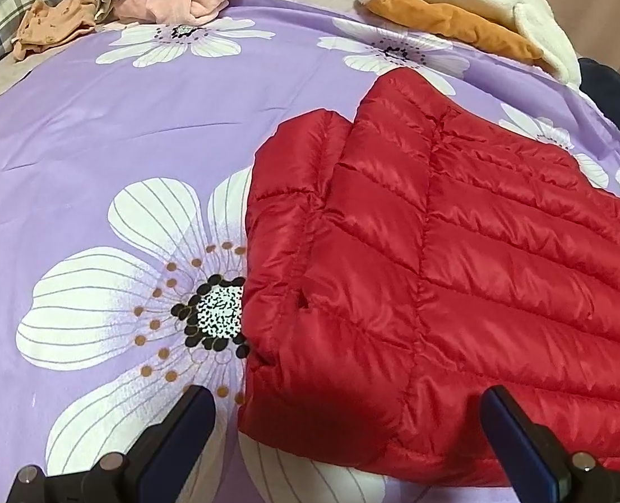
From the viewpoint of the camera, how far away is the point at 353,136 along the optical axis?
170 millimetres

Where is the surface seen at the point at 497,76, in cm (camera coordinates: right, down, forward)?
(29.1, -30.0, 45.4)

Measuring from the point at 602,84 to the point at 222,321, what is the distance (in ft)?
2.554

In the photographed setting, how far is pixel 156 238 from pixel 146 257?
15 millimetres

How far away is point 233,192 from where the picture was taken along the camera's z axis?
8.95 inches

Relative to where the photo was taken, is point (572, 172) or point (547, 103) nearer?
point (572, 172)

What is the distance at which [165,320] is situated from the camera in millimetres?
164

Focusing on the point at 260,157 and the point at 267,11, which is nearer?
the point at 260,157

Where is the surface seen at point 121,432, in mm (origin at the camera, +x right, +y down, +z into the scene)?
(-90, 78, 126)

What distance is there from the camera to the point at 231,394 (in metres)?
0.148

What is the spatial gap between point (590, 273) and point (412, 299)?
0.119m

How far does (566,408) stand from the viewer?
102mm

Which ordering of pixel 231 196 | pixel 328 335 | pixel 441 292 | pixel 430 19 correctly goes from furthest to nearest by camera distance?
pixel 430 19
pixel 231 196
pixel 441 292
pixel 328 335

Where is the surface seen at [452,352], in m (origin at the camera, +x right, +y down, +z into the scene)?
(0.051, 0.036, 0.113)

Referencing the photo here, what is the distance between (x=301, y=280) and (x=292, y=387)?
37 millimetres

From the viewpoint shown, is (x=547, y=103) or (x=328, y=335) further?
(x=547, y=103)

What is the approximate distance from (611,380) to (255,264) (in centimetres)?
17.3

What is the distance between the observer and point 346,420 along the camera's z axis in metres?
0.103

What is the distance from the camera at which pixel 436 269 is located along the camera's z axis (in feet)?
0.434

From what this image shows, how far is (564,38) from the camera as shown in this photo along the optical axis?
46.1 centimetres

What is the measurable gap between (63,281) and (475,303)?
0.707ft

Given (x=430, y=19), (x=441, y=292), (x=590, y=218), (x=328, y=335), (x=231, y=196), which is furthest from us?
(x=430, y=19)

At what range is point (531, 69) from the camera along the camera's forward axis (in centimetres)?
44.0
